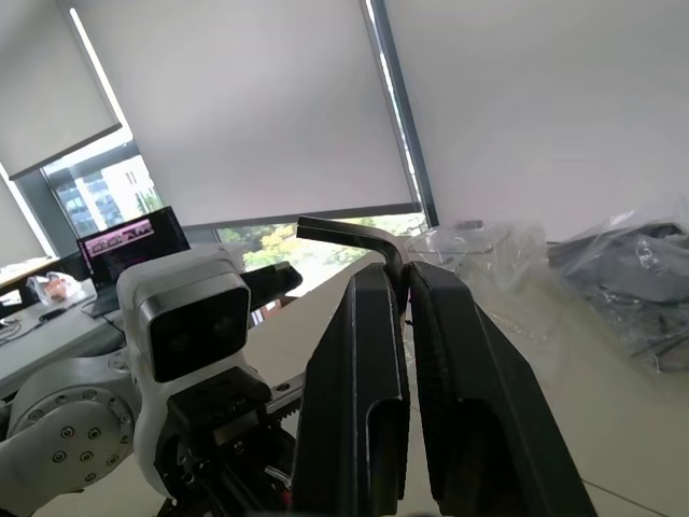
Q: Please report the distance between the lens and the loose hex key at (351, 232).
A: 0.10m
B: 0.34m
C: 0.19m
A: A
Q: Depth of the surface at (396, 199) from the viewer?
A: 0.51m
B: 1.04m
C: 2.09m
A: B
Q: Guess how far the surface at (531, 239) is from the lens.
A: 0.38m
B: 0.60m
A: B
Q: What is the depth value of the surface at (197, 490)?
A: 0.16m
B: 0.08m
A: A
